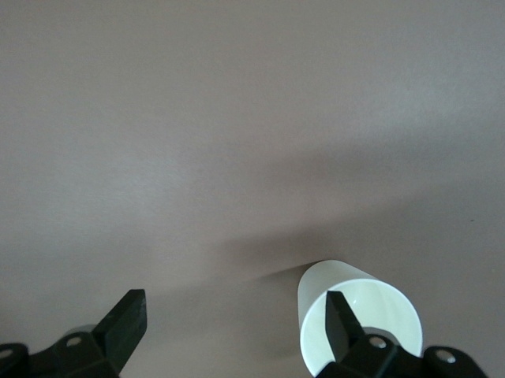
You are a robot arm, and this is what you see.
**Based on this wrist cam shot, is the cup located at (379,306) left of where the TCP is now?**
no

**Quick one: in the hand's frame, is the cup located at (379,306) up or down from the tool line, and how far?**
down by 1.5 in

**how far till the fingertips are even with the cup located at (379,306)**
3.2 in

